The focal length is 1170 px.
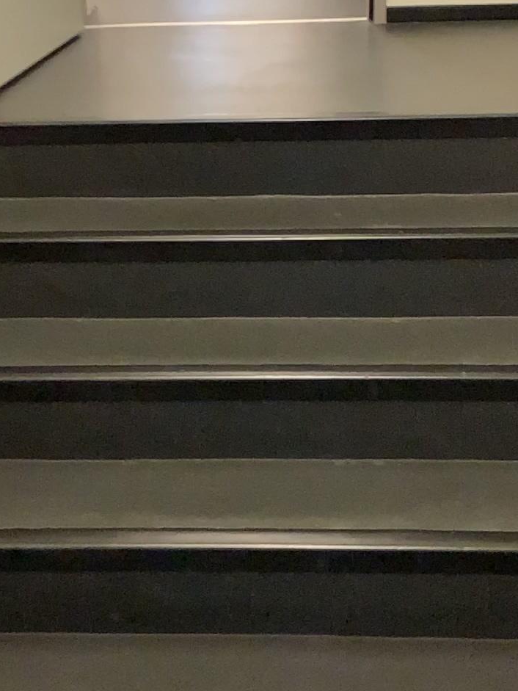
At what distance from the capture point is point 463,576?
6.31 ft

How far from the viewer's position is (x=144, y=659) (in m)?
1.91

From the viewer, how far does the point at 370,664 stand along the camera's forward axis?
1.89 m

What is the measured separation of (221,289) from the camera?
2.31 m

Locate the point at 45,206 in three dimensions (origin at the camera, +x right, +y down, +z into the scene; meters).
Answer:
(-0.44, -0.28, 2.37)

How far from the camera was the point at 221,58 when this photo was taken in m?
3.06

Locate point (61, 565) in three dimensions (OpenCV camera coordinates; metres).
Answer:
(-0.32, 0.36, 1.95)

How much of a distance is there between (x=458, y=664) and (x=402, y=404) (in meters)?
0.45

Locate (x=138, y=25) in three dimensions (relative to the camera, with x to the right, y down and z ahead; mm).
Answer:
(-360, -956, 3440)

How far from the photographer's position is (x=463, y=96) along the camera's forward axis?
265cm

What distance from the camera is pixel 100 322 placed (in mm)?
2251

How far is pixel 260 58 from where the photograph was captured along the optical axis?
10.0ft

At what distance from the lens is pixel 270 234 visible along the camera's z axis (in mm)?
2254
